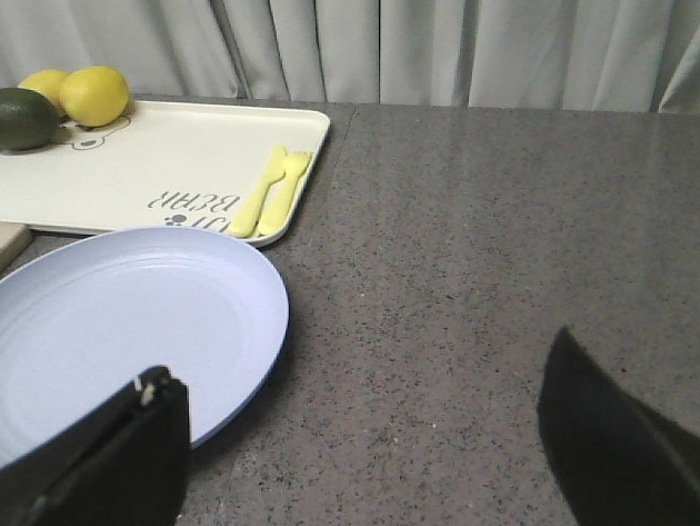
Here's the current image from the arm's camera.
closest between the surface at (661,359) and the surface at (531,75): The surface at (661,359).
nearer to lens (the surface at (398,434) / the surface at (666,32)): The surface at (398,434).
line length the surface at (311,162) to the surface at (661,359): 13.9 inches.
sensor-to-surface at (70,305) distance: 16.5 inches.
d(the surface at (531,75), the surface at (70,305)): 21.9 inches.
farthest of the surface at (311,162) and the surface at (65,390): The surface at (311,162).
